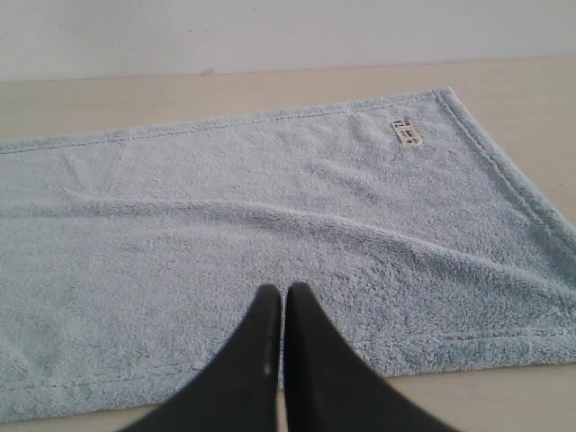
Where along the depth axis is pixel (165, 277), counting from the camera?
347 millimeters, roughly.
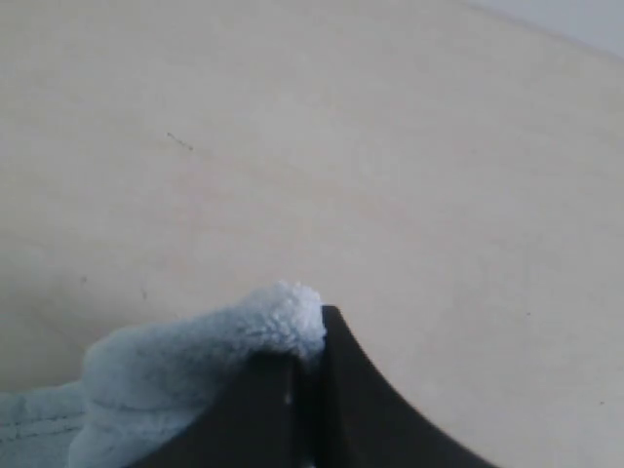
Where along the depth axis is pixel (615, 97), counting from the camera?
449 millimeters, roughly.
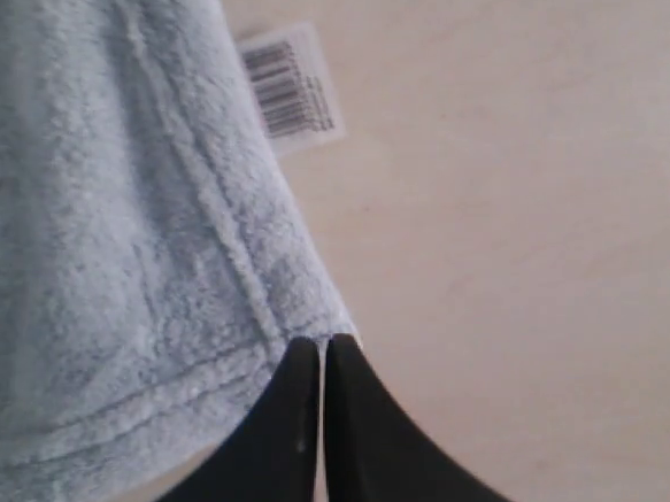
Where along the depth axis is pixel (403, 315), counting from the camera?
167 millimeters, roughly.
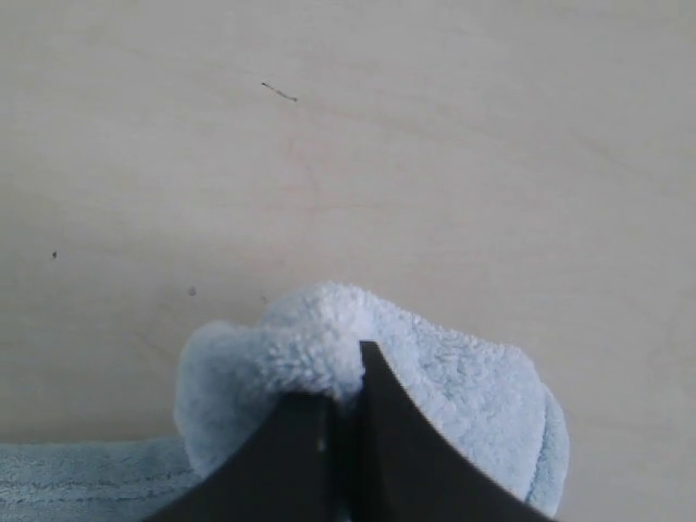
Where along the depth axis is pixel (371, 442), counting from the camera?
80 millimeters, roughly.
